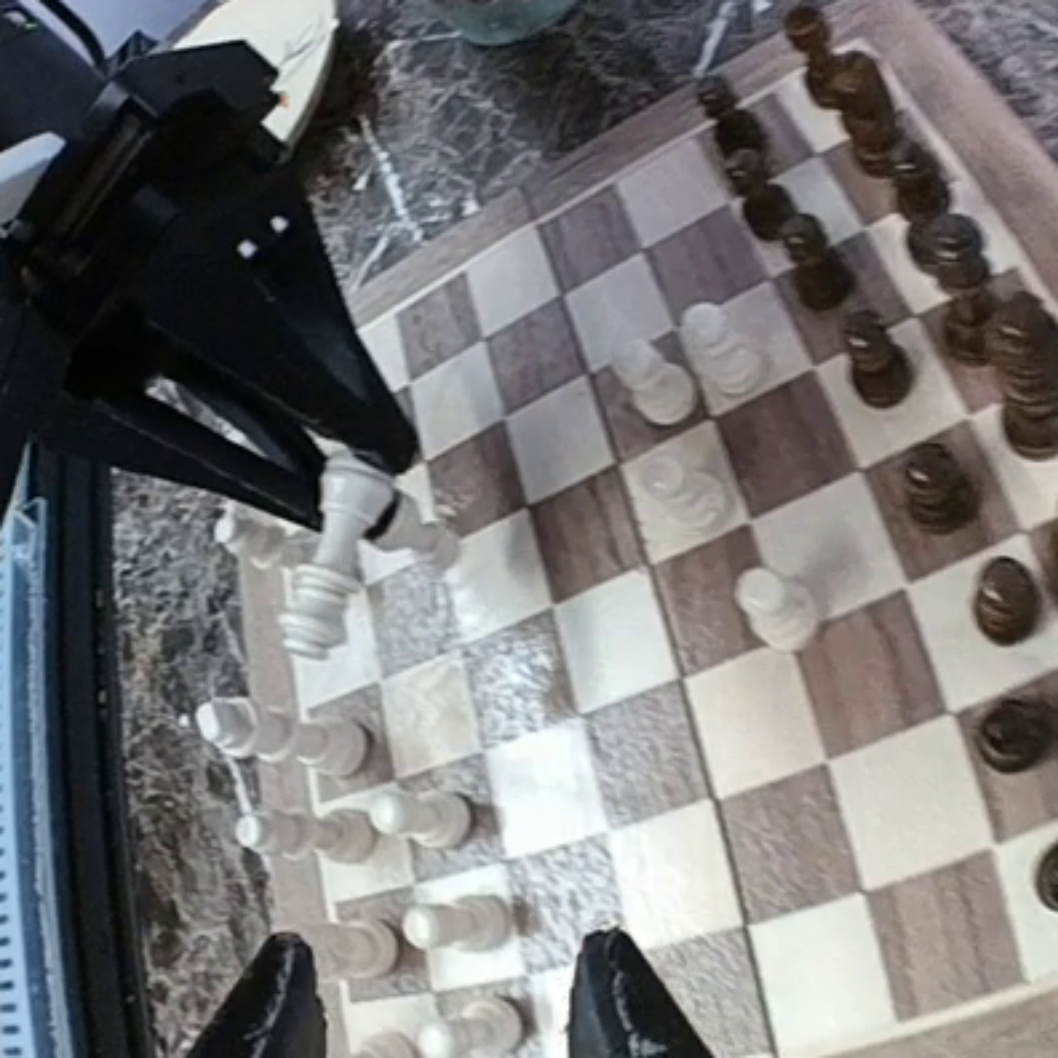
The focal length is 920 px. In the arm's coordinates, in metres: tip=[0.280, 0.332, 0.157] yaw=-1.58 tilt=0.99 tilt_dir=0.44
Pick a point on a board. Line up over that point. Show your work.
Board: pixel (792, 821)
Going straight down, the gripper lands at: (741, 915)
Offset right in the image ≈ 0.013 m
Offset up in the image ≈ 0.020 m
Image right, in the arm's axes = (cos(yaw), sin(yaw)) = (cos(-1.58), sin(-1.58)) = (-0.009, -1.000)
Image up, in the arm's axes = (-sin(yaw), cos(yaw)) = (1.000, -0.009)
Move = offset right × image right + offset up × image up = 0.013 × (-0.009, -1.000) + 0.020 × (1.000, -0.009) = (0.020, -0.013) m
New position = tip + move = (0.280, 0.332) + (0.020, -0.013) = (0.300, 0.319) m
Distance to move = √(0.020² + (-0.013)²) = 0.024 m
Lined up before the move (within 0.02 m)? 0.024 ≥ 0.02, so no
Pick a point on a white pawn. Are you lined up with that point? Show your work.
White pawn: pixel (661, 388)
Going straight down, the gripper lands at: (741, 915)
Offset right in the image ≈ -0.004 m
Offset up in the image ≈ 0.128 m
Image right, in the arm's axes = (cos(yaw), sin(yaw)) = (cos(-1.58), sin(-1.58)) = (-0.009, -1.000)
Image up, in the arm's axes = (-sin(yaw), cos(yaw)) = (1.000, -0.009)
Move = offset right × image right + offset up × image up = -0.004 × (-0.009, -1.000) + 0.128 × (1.000, -0.009) = (0.128, 0.003) m
New position = tip + move = (0.280, 0.332) + (0.128, 0.003) = (0.408, 0.335) m
Distance to move = √(0.128² + 0.003²) = 0.128 m
Lined up (within 0.02 m)? 0.128 ≥ 0.02, so no
